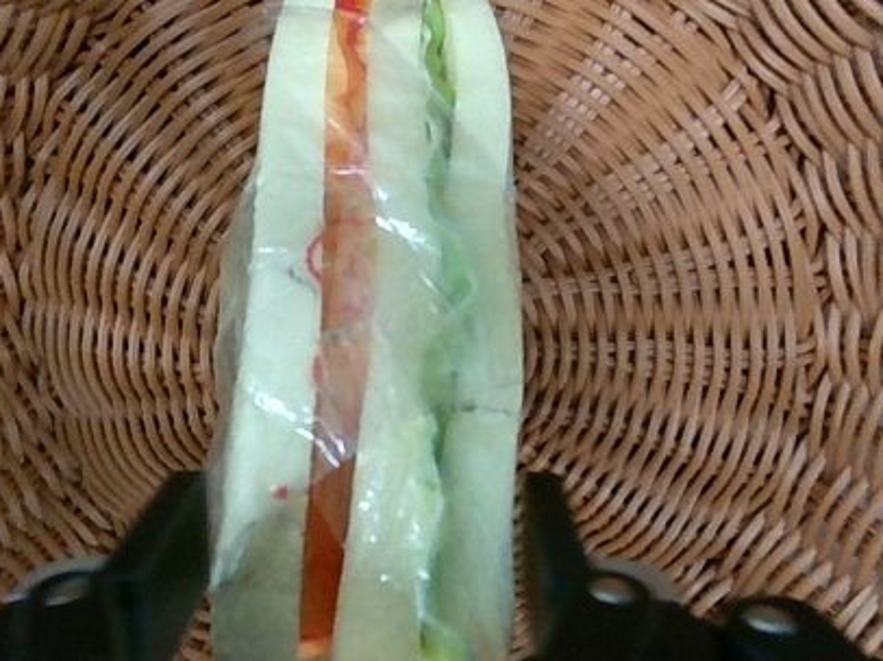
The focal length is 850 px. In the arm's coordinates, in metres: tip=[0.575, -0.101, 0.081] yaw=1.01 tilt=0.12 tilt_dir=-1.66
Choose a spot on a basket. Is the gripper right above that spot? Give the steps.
Basket: pixel (775, 251)
Going straight down, the gripper lands at: (369, 507)
Gap right in the picture ≈ 0.093 m
Gap up in the picture ≈ 0.036 m
Picture right, in the arm's axes = (cos(yaw), sin(yaw)) = (cos(1.01), sin(1.01)) = (0.532, 0.847)
Picture up, in the arm's axes = (-sin(yaw), cos(yaw)) = (-0.847, 0.532)
Move = gap right · picture right + gap up · picture up = 0.093 · (0.532, 0.847) + 0.036 · (-0.847, 0.532) = (0.019, 0.098) m
Goal = tip + move = (0.575, -0.101) + (0.019, 0.098) = (0.594, -0.003) m
Distance to move = √(0.019² + 0.098²) = 0.100 m
Lined up (within 0.02 m)? 0.100 ≥ 0.02, so no
